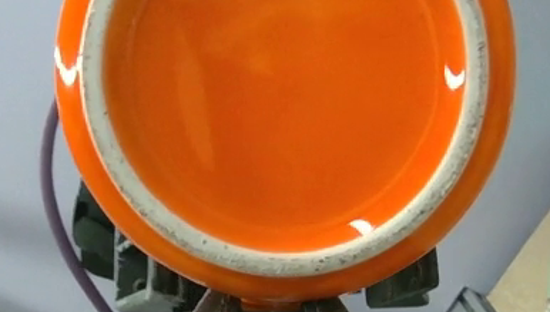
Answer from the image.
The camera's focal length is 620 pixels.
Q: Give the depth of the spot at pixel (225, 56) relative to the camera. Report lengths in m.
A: Around 0.113 m.
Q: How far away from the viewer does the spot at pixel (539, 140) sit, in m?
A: Around 0.670 m.
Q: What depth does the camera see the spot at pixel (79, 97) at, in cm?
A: Around 11.0 cm.
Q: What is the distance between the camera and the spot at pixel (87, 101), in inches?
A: Around 4.2 in.
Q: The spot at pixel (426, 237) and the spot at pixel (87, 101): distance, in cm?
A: Around 6.4 cm.
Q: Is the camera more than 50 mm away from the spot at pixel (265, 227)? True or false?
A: True.
